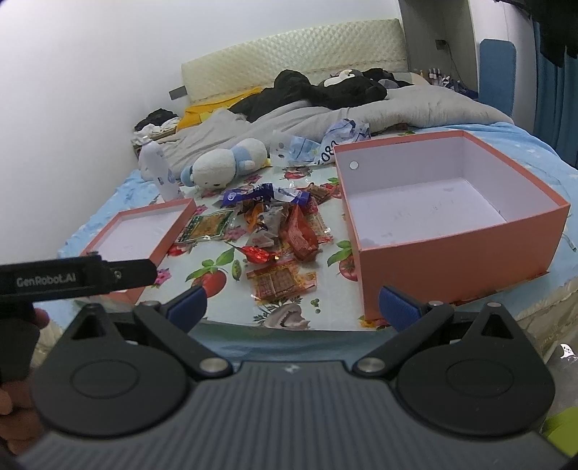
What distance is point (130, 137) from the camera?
5.873ft

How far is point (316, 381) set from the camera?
51mm

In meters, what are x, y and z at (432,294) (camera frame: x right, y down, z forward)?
(0.163, 0.082, 0.277)

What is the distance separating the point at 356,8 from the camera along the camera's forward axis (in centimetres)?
156.3

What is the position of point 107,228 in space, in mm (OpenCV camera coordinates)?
(-576, 11, 690)

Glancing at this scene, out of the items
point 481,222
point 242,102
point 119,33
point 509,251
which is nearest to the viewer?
point 509,251

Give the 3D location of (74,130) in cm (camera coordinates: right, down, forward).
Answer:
(-140.9, -60.5, 121.2)

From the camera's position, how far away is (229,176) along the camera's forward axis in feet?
2.391

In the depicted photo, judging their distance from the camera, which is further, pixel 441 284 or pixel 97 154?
pixel 97 154

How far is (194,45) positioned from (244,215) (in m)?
2.006

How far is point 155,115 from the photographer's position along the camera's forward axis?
6.444ft

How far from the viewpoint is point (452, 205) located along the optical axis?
460mm

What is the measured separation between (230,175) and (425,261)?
1.961ft

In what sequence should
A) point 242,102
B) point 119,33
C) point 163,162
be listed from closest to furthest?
point 163,162
point 242,102
point 119,33

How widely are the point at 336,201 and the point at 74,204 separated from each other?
5.162 feet

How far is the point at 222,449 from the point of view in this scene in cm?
3.2

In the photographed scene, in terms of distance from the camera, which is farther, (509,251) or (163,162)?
(163,162)

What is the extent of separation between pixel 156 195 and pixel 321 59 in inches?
64.57

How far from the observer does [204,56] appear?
177.7cm

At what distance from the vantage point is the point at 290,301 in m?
0.372

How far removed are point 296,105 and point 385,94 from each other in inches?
15.37

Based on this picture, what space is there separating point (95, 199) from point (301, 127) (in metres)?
1.459

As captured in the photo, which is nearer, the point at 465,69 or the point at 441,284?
the point at 441,284
